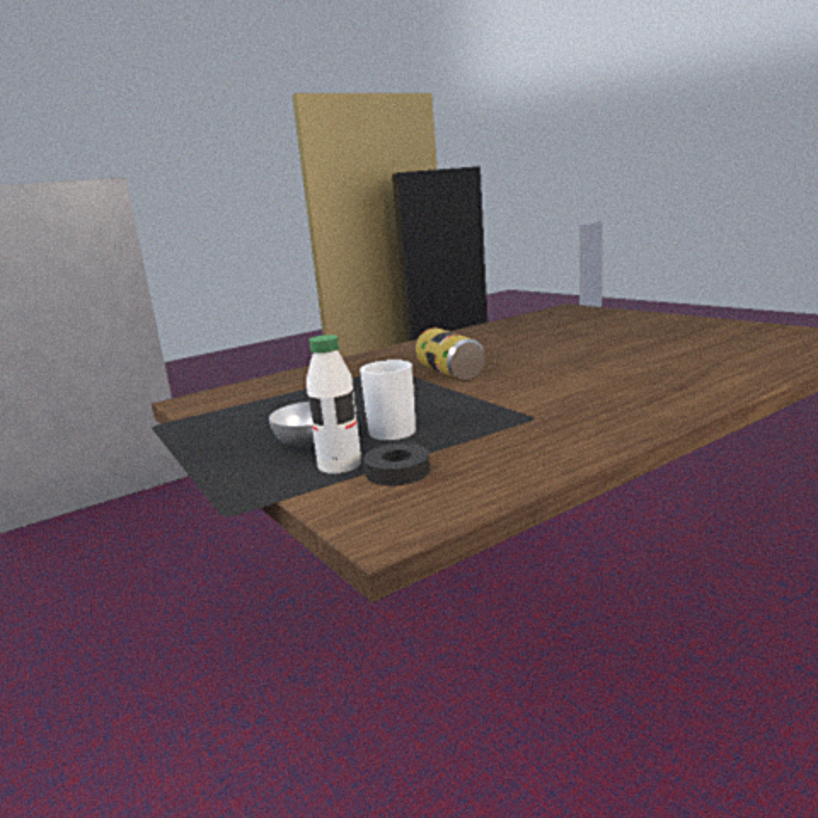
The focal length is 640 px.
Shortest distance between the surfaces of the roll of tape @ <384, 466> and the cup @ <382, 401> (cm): 6.3
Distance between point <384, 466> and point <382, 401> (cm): 12.7
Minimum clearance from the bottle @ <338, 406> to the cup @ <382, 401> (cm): 5.4
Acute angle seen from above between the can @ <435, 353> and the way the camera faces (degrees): 22
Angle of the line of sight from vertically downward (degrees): 72
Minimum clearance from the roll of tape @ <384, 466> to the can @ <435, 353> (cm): 28.5
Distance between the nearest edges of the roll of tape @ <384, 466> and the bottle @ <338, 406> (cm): 1.6
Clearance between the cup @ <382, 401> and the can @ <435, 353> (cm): 17.1
